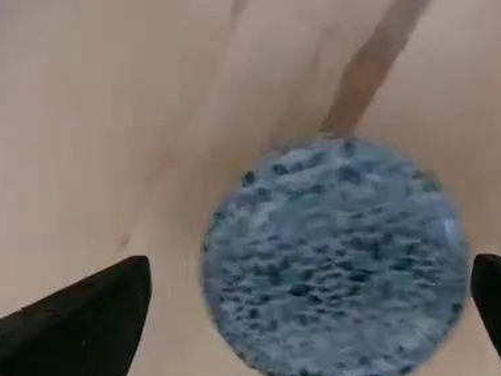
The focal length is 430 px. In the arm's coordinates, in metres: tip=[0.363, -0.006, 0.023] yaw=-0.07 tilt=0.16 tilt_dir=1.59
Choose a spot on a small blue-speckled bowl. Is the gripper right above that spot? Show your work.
Small blue-speckled bowl: pixel (333, 266)
Spot straight below the gripper: (316, 275)
Gap right in the picture: about 0.003 m
Gap up in the picture: about 0.007 m
Picture right, in the arm's axes = (cos(yaw), sin(yaw)) = (cos(-0.07), sin(-0.07)) = (0.998, -0.070)
Picture up, in the arm's axes = (-sin(yaw), cos(yaw)) = (0.070, 0.998)
Move = gap right * picture right + gap up * picture up = 0.003 * (0.998, -0.070) + 0.007 * (0.070, 0.998) = (0.003, 0.007) m
New position = tip + move = (0.363, -0.006) + (0.003, 0.007) = (0.366, 0.001) m
Distance to move = sqrt(0.003^2 + 0.007^2) = 0.008 m
Lined up (within 0.02 m)? 0.008 < 0.02, so yes
